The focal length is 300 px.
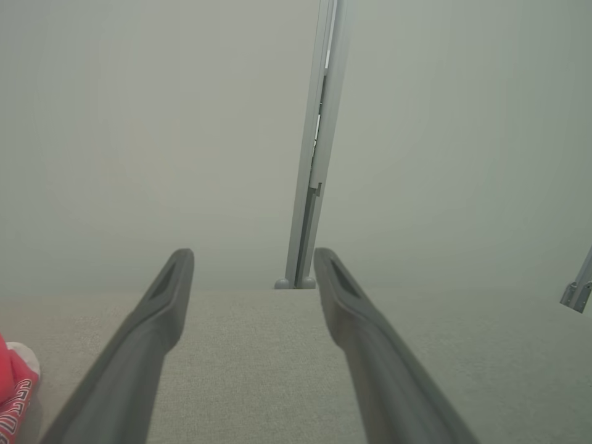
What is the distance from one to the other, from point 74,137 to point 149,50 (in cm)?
23.1

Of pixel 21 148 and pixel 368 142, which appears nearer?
pixel 21 148

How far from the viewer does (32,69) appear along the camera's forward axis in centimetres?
51.4

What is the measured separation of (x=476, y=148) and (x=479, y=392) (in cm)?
68.0

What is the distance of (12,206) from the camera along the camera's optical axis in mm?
567

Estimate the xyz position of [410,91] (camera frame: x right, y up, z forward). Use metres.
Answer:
(0.263, 0.302, 0.742)

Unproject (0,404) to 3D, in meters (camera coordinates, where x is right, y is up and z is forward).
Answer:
(-0.203, -0.126, 0.172)

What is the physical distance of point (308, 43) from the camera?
65.0 cm

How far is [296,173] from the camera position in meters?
0.728

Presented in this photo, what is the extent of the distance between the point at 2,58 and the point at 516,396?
3.074 feet

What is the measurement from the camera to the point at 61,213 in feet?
1.972

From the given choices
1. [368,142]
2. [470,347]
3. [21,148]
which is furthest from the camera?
[368,142]

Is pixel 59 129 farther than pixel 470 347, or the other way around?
pixel 59 129

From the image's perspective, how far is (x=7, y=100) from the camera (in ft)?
1.686

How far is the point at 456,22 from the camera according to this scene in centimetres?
72.0

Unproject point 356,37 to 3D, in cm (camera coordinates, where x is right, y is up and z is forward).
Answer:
(12.9, 39.4, 67.6)

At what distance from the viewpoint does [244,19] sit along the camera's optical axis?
1.969 feet

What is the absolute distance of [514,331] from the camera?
46.8 centimetres

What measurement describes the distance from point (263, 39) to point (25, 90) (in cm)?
47.6

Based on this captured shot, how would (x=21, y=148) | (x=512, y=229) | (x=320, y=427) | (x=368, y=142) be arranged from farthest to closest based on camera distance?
1. (x=512, y=229)
2. (x=368, y=142)
3. (x=21, y=148)
4. (x=320, y=427)

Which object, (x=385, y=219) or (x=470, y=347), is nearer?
(x=470, y=347)

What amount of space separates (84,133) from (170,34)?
10.31 inches

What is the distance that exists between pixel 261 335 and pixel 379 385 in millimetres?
325
